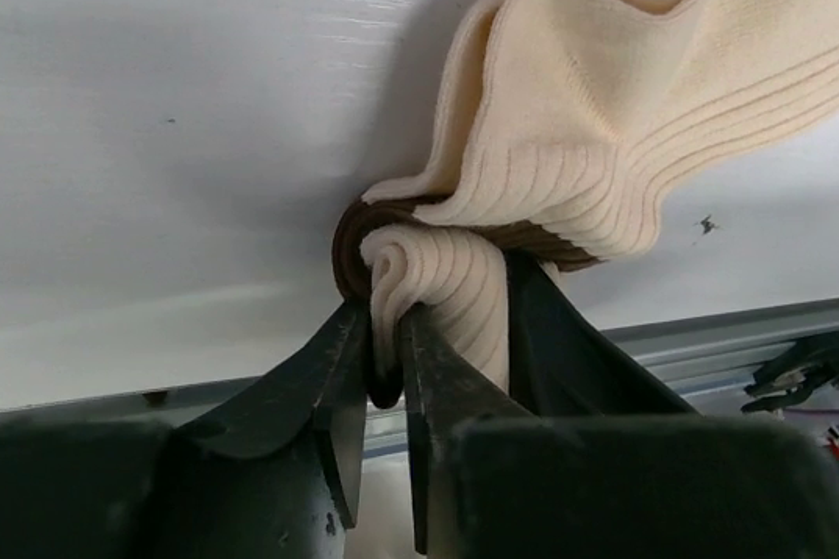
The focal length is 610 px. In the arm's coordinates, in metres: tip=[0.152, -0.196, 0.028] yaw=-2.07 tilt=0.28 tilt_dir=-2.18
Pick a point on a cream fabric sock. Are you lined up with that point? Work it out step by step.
Cream fabric sock: at (597, 88)
Where the gripper would land: (385, 311)
Offset right in the image ~ 0.047 m
Offset up in the image ~ 0.052 m
Image right, in the arm's axes = (cos(yaw), sin(yaw)) = (cos(-2.07), sin(-2.07)) = (-0.479, -0.878)
Image up, in the arm's axes = (-sin(yaw), cos(yaw)) = (0.878, -0.479)
Move = offset right * image right + offset up * image up = 0.047 * (-0.479, -0.878) + 0.052 * (0.878, -0.479) = (0.023, -0.066) m
New position = tip + move = (0.152, -0.196) + (0.023, -0.066) = (0.175, -0.262) m
Distance to move = sqrt(0.023**2 + (-0.066)**2) = 0.070 m
Lined up (within 0.02 m)? 0.070 >= 0.02, so no
